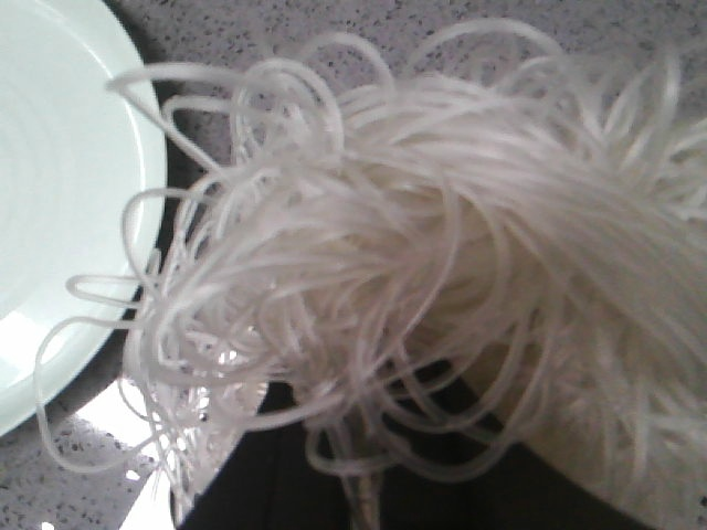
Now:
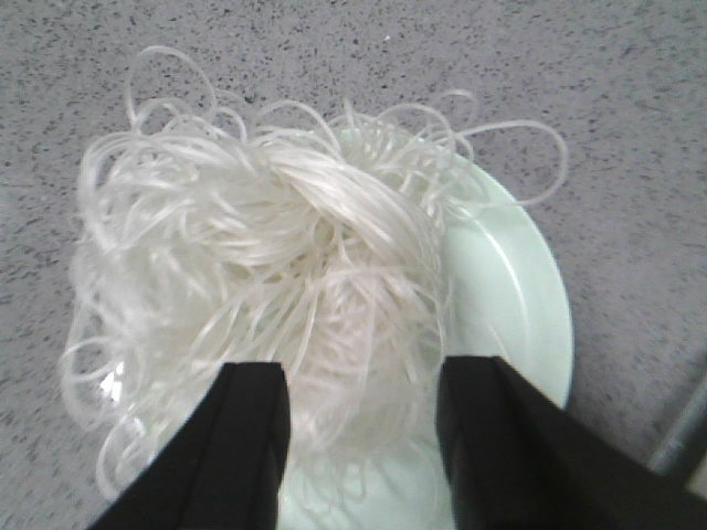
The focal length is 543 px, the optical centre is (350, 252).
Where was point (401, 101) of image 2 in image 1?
out of view
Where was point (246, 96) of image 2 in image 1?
out of view
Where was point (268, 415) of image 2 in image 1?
on the gripper
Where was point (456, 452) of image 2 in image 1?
on the gripper
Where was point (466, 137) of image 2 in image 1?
out of view
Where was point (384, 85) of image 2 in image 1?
out of view
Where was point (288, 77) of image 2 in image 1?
out of view
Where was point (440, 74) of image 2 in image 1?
out of view
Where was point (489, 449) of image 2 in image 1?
on the gripper
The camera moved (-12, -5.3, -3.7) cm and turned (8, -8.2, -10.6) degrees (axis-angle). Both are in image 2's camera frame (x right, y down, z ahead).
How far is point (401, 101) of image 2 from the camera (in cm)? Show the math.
Same point in image 1: out of view, so can't triangulate
Depth by eye ≈ 28.0 cm
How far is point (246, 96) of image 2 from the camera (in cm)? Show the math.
Same point in image 1: out of view, so can't triangulate
Depth by eye ≈ 28.2 cm
